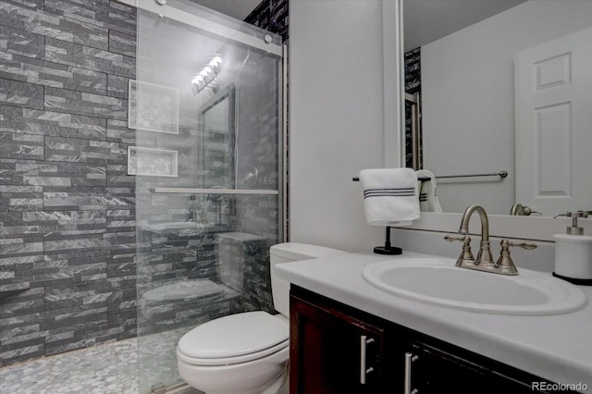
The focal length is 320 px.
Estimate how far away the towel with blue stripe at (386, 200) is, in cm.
113.2
